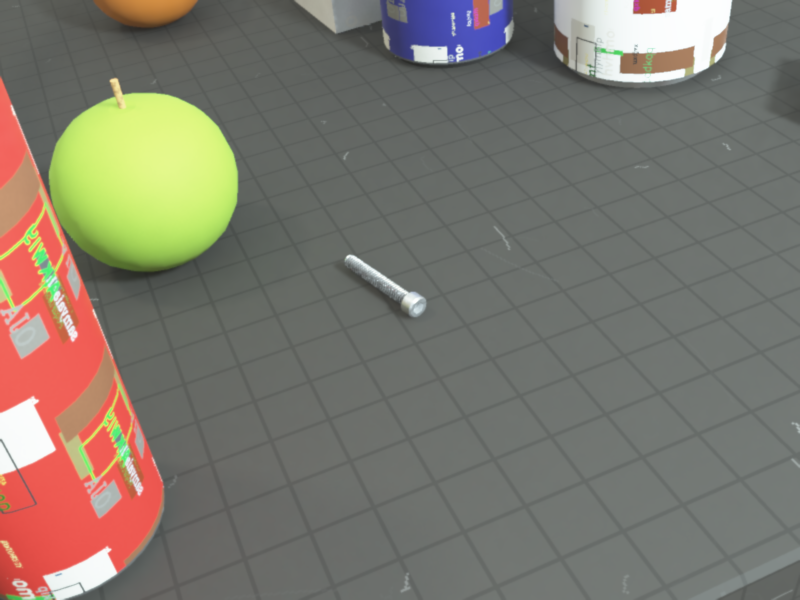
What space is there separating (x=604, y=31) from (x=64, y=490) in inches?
11.82

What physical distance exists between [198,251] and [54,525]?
13.5 centimetres

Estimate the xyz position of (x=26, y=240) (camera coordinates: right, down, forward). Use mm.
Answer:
(-75, -12, 185)

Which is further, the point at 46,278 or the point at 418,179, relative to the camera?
the point at 418,179

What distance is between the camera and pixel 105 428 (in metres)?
0.22

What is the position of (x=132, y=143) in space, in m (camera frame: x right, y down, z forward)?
(-0.089, -0.052, 0.307)

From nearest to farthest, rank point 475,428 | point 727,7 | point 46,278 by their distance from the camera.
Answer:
point 46,278 → point 475,428 → point 727,7

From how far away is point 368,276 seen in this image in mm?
323

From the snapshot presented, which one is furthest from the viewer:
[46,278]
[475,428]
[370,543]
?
[475,428]

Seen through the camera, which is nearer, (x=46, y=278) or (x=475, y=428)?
(x=46, y=278)

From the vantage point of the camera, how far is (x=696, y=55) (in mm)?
408

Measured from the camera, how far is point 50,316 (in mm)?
195

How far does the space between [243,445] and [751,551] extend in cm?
14.3

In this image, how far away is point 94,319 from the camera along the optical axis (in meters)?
0.22

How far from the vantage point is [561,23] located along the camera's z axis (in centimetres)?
42.4

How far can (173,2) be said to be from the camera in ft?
1.65

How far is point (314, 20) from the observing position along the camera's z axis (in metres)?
0.52

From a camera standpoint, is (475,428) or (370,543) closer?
(370,543)

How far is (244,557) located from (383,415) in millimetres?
60

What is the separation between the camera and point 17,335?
0.19 metres

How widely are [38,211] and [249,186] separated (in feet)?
0.66

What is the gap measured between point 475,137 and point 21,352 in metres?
0.25

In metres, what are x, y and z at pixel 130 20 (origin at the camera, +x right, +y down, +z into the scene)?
(-0.149, -0.154, 0.509)
